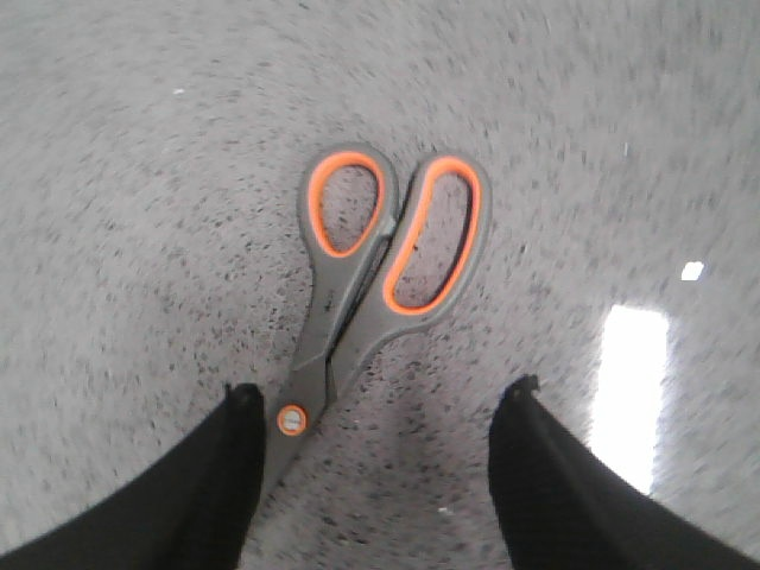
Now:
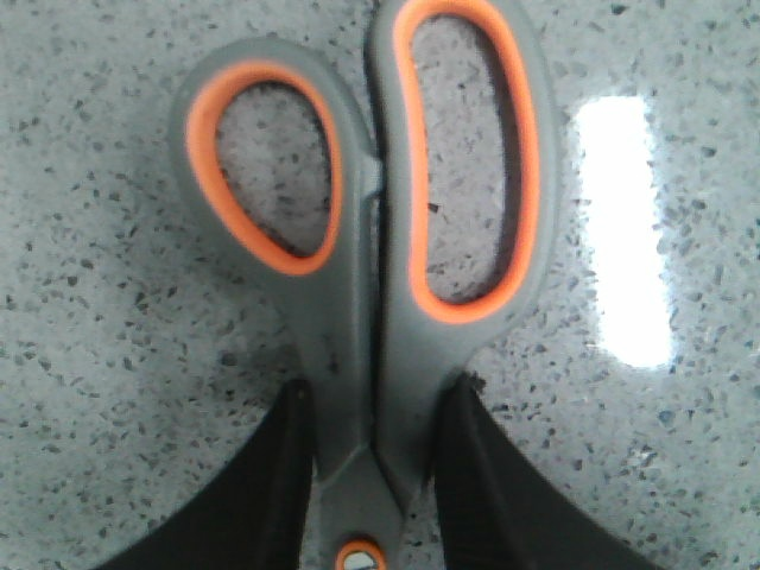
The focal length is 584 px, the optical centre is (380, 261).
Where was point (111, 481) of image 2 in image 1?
[189, 339]
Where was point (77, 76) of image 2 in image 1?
[266, 129]
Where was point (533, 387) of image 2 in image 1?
[436, 357]
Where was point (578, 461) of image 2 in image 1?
[448, 406]
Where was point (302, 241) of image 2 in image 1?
[342, 243]
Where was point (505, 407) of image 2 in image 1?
[418, 364]
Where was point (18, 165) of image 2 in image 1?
[216, 160]
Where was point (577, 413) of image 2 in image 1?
[455, 379]
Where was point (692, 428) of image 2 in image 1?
hidden
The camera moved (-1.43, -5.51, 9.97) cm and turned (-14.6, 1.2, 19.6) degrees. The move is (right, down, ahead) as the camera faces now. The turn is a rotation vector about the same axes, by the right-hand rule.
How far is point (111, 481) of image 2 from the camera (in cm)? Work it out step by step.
Match in image 1: (189, 339)
Lens distortion: small
Corrected for the turn = (189, 339) rotated by (14.6, -1.2, -19.6) degrees = (190, 254)
Parallax in y = 254 − 481 = -227 px
Pixels from centre = 254 − 261 = -7 px
Depth = (focal length × move down − pixels from centre × move ahead) ÷ parallax = (584 × (-5.51) − (-7) × 9.97) ÷ (-227) = (-3217.84 − (-69.79)) ÷ (-227) = -3148.05 ÷ (-227) = 13.9 cm
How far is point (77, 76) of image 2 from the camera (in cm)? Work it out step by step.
Match in image 1: (266, 129)
Lens distortion: small
Corrected for the turn = (266, 129) rotated by (14.6, -1.2, -19.6) degrees = (175, 16)
Parallax in x = 175 − 77 = 98 px
Pixels from centre = 175 − 380 = -205 px
Depth = (focal length × move right − pixels from centre × move ahead) ÷ parallax = (584 × (-1.43) − (-205) × 9.97) ÷ 98 = (-835.12 − (-2043.85)) ÷ 98 = 1208.73 ÷ 98 = 12.3 cm
